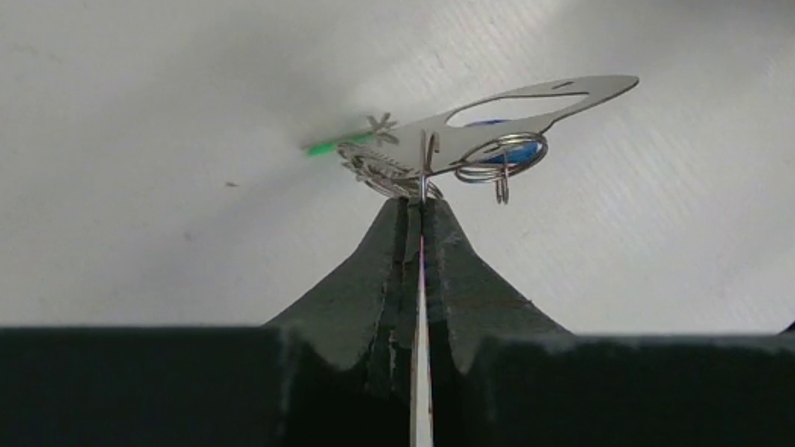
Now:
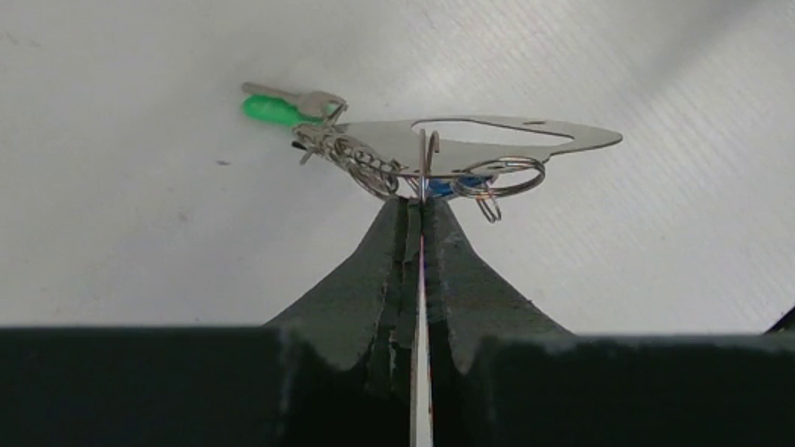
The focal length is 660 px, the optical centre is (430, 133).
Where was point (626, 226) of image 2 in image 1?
[611, 265]
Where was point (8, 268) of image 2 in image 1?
[7, 277]
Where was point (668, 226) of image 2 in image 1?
[650, 267]
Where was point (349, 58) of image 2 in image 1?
[360, 91]
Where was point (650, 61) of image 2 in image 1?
[641, 111]
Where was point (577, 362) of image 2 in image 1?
on the gripper
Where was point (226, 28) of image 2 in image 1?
[244, 54]
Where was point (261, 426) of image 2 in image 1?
on the gripper
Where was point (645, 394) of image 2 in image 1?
on the gripper
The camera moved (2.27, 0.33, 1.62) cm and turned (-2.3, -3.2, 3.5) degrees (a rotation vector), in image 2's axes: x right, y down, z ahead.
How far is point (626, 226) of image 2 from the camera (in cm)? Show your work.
Same point in image 1: (611, 265)
Lens distortion: small
With the camera's turn undone = (611, 265) rotated by (2.3, 3.2, -3.5) degrees = (657, 227)
Parallax in x = 657 - 626 = 31 px
Pixels from centre = 657 - 430 = 227 px
Depth = (focal length * move right - pixels from centre * move ahead) / parallax = (660 * 2.27 - 227 * 1.62) / 31 = (1498.2 - 367.74) / 31 = 1130.46 / 31 = 36.5 cm
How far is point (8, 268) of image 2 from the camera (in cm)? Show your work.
Same point in image 1: (7, 277)
Lens distortion: small
With the camera's turn undone = (7, 277) rotated by (2.3, 3.2, -3.5) degrees = (69, 269)
Parallax in x = 69 - 8 = 61 px
Pixels from centre = 69 - 430 = -361 px
Depth = (focal length * move right - pixels from centre * move ahead) / parallax = (660 * 2.27 - (-361) * 1.62) / 61 = (1498.2 - (-584.82)) / 61 = 2083.02 / 61 = 34.1 cm
